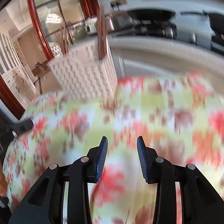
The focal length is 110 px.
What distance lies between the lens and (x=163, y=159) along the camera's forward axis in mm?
70

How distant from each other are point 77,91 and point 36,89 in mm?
3597

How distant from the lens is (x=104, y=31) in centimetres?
20.1

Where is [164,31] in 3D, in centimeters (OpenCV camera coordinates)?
(26.6, -43.7, 38.7)

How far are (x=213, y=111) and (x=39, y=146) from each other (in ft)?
1.543

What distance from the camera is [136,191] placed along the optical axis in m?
0.129

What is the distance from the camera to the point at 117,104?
264mm

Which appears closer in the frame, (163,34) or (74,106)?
(74,106)

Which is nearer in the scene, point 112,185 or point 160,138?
point 112,185

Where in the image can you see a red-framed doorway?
[41,34]

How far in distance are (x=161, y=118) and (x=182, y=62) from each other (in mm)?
234

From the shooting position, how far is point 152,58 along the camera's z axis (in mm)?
371

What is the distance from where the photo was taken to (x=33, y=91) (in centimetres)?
242.3

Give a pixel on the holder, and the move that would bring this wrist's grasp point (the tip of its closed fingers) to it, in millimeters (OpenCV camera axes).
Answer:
(87, 76), offset (-71, -122, 104)

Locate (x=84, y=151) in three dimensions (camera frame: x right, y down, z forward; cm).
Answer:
(-5.9, 8.1, 20.2)

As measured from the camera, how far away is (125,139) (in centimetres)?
19.8

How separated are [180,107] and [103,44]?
0.773ft

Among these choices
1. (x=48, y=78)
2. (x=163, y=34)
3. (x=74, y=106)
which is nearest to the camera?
(x=74, y=106)

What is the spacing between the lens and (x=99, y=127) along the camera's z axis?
0.764ft
